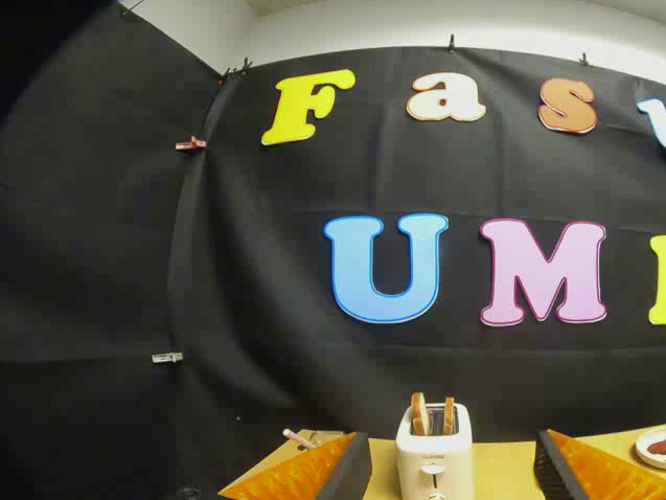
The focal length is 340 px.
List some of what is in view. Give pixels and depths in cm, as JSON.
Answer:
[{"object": "toaster", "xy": [434, 468], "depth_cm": 37.8}]

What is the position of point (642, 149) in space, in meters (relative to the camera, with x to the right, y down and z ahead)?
(0.885, -0.419, 0.695)

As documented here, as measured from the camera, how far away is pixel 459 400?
710 mm

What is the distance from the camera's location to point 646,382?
566 mm

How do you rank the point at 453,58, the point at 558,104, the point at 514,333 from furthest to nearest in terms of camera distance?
1. the point at 453,58
2. the point at 558,104
3. the point at 514,333

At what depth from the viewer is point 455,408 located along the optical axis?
552mm

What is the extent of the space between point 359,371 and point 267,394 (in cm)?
27.6

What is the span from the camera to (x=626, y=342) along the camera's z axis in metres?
0.61

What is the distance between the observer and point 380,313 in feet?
2.63

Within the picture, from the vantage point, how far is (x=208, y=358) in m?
0.91

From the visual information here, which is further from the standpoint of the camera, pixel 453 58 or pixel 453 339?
pixel 453 58

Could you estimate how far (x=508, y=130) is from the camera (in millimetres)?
813

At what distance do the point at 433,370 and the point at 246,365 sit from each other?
0.50 m

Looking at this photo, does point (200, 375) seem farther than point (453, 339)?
Yes

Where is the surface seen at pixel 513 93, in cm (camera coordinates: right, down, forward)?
(48.0, -57.0, 83.7)

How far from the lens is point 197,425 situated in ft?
2.91

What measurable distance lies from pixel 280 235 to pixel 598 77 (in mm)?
1184

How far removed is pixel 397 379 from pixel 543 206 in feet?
2.04
